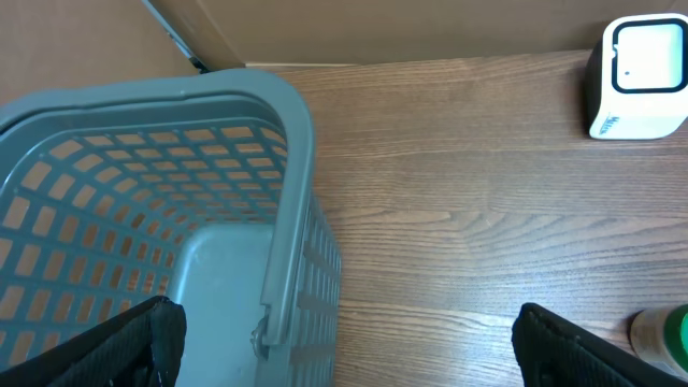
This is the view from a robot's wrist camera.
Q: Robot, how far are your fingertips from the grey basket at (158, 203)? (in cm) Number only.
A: 39.5
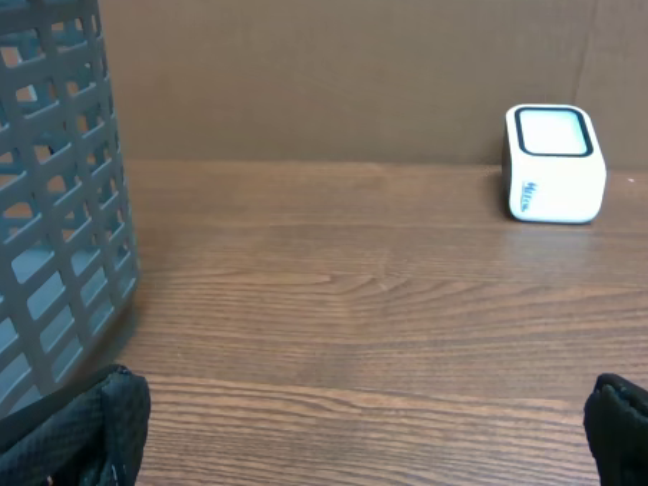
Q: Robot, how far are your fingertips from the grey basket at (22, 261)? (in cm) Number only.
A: 22.5
